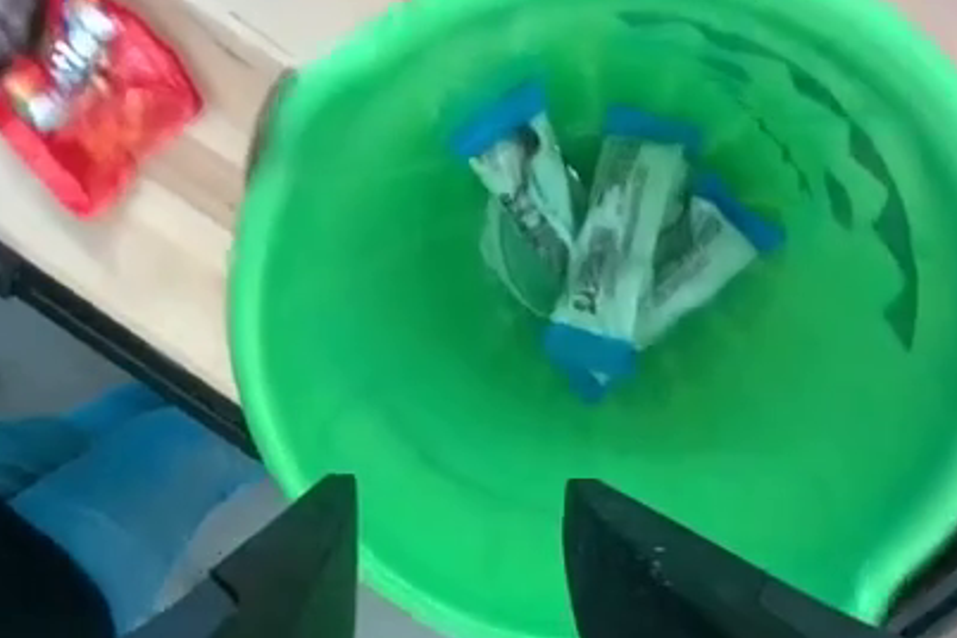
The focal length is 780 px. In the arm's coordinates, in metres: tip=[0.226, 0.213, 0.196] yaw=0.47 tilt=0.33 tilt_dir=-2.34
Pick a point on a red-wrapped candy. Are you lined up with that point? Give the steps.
Red-wrapped candy: pixel (86, 105)
Spot straight below the gripper: (598, 226)
Offset right in the image ~ -0.201 m
Offset up in the image ~ 0.029 m
Image right, in the arm's axes = (cos(yaw), sin(yaw)) = (cos(0.47), sin(0.47)) = (0.892, 0.453)
Image up, in the arm's axes = (-sin(yaw), cos(yaw)) = (-0.453, 0.892)
Move = offset right * image right + offset up * image up = -0.201 * (0.892, 0.453) + 0.029 * (-0.453, 0.892) = (-0.192, -0.065) m
Target = tip + move = (0.226, 0.213) + (-0.192, -0.065) = (0.034, 0.148) m
Distance to move = sqrt((-0.192)**2 + (-0.065)**2) = 0.203 m
Lined up (within 0.02 m)? 0.203 >= 0.02, so no
